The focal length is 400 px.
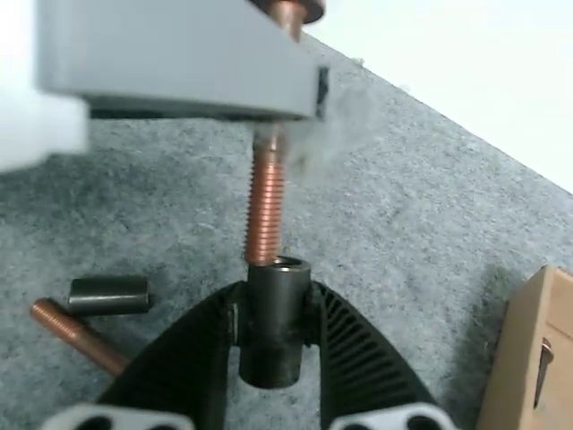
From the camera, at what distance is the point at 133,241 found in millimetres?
227

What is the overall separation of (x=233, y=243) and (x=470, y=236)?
18.6 cm

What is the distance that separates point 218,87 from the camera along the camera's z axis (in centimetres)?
6.2

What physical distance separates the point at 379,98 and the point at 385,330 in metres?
0.274

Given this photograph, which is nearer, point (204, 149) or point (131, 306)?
point (131, 306)

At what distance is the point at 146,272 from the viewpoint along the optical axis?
0.216 metres

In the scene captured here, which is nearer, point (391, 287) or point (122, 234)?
point (122, 234)

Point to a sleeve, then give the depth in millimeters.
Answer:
(110, 294), 189 millimeters

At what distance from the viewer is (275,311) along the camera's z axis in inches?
4.55

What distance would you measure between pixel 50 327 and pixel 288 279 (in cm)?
13.0

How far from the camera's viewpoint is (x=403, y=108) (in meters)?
0.426

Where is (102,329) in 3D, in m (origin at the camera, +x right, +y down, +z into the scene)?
(-0.091, 0.053, 0.190)

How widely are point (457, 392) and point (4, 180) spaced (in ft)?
0.915

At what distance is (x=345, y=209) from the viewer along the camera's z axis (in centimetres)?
29.4

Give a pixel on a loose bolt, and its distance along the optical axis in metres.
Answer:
[75,332], 0.179 metres

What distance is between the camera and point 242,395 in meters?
0.186

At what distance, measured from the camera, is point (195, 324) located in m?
0.101

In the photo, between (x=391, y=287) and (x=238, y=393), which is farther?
(x=391, y=287)

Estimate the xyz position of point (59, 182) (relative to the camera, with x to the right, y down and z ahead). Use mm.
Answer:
(-141, -20, 240)
